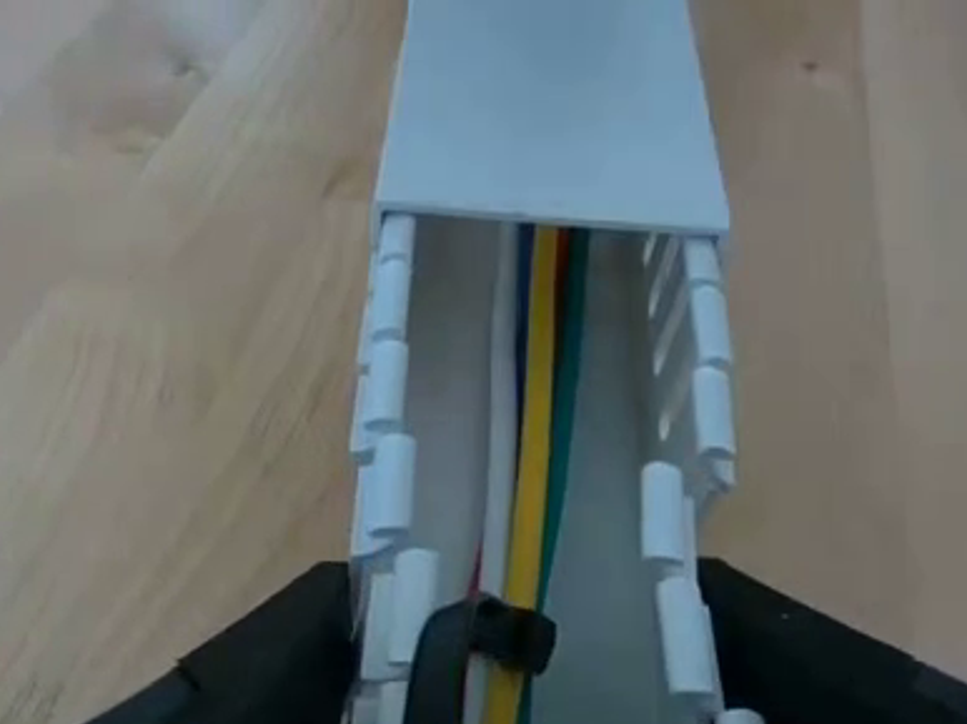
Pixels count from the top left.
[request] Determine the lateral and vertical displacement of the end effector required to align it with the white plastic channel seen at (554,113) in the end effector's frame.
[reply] 4 mm right, 62 mm up
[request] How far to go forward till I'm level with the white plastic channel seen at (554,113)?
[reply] ~26 mm
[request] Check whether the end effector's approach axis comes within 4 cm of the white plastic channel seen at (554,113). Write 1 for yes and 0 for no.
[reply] 0
